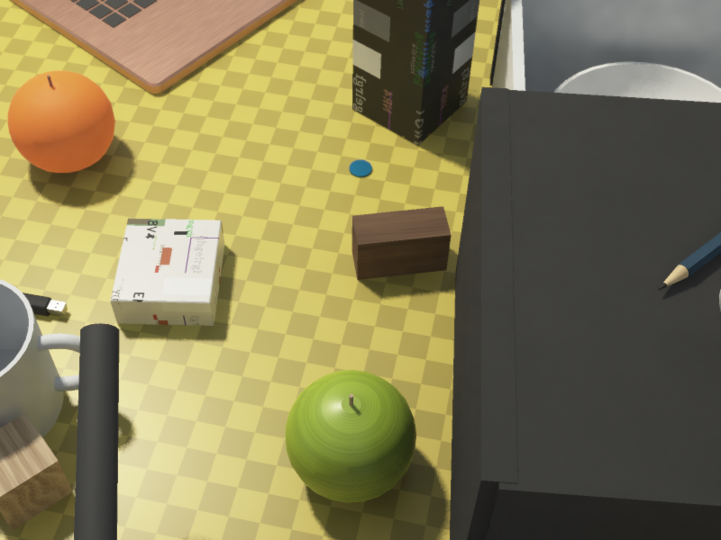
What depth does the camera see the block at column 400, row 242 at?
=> 0.738 metres.
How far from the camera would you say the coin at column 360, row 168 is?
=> 0.836 metres.
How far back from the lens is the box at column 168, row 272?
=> 0.731 metres.
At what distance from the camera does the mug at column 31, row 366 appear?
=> 0.633 metres.
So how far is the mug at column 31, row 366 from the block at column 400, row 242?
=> 0.271 metres.
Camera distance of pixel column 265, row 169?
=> 0.836 metres.
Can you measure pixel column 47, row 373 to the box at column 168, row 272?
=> 0.118 metres.
